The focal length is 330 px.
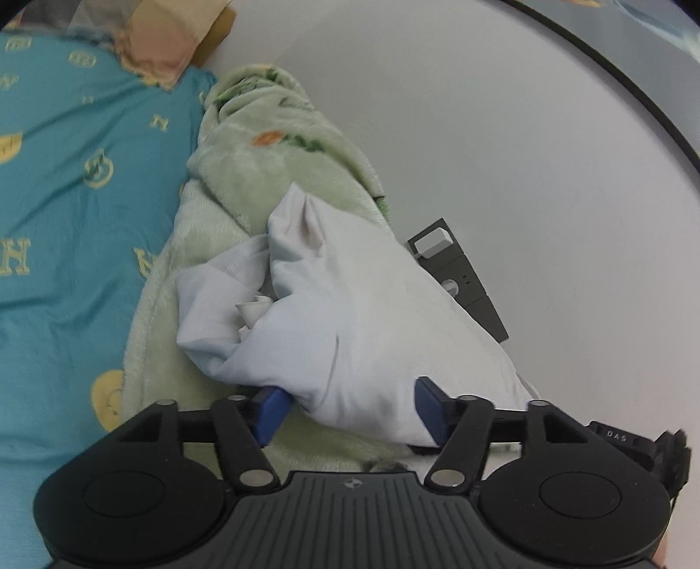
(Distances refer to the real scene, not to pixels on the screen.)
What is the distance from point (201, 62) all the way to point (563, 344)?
3.928ft

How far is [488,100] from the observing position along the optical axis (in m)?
0.528

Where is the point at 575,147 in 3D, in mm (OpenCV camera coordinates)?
(394, -279, 431)

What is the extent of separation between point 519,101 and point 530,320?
0.427m

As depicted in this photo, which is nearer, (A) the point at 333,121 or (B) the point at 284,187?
(B) the point at 284,187

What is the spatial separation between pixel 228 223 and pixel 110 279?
164 mm

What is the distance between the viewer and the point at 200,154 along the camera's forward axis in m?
0.366

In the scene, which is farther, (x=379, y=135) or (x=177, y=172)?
(x=379, y=135)

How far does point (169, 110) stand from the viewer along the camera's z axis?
51.2cm

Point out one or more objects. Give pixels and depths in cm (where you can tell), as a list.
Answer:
- white garment (350, 315)
- green blanket (219, 184): 31.7 cm

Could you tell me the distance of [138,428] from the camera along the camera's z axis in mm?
75

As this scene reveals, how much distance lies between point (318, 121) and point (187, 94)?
484 millimetres

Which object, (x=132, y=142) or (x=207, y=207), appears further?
(x=132, y=142)

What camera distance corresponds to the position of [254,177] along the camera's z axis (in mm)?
305

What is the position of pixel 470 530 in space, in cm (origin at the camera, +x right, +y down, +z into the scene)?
(2.0, 3.9, 4.4)

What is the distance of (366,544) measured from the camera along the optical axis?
0.043 meters

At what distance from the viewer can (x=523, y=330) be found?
0.488m

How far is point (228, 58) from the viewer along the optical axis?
856 millimetres
